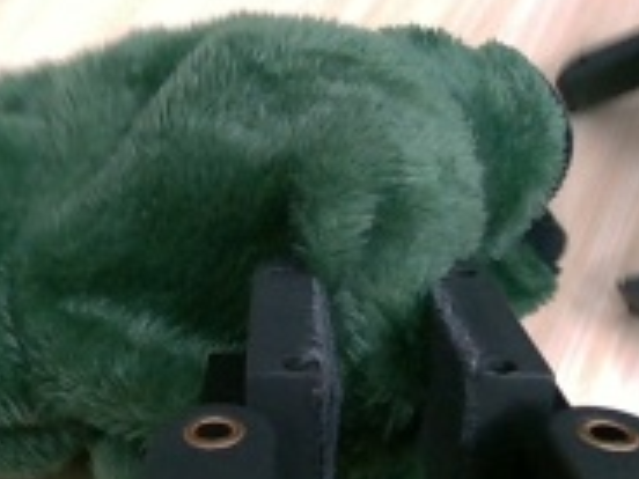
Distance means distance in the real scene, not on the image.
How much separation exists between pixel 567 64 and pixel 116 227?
0.216 meters

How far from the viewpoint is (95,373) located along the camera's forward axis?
0.109 metres

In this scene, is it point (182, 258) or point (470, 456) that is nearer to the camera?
point (470, 456)

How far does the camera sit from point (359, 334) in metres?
0.096

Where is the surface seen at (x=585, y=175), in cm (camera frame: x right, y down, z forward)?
(9.6, -2.3, 27.7)

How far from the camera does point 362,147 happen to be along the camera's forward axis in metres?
0.093

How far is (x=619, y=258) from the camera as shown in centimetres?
25.9

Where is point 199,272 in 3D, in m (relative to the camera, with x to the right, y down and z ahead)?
(-0.017, 0.005, 0.105)

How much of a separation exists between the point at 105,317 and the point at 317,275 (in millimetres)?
34

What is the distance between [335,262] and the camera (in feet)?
0.310

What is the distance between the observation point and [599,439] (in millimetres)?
72

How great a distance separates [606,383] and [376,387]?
0.158 meters

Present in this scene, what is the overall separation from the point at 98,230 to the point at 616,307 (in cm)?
19.3

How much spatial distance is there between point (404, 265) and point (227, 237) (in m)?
0.024

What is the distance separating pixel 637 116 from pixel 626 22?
0.054m

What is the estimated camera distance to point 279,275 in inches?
3.75

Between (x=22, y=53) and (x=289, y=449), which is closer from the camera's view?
(x=289, y=449)

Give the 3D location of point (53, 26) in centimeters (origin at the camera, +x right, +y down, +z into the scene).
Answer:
(-9.0, -7.2, 25.6)

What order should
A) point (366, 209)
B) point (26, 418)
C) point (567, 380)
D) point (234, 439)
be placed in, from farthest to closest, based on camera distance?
point (567, 380), point (26, 418), point (366, 209), point (234, 439)

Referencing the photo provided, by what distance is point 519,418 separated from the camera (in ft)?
0.253

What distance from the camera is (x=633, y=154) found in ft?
0.945

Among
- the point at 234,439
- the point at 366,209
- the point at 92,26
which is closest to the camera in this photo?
the point at 234,439

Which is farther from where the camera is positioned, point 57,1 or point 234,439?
point 57,1
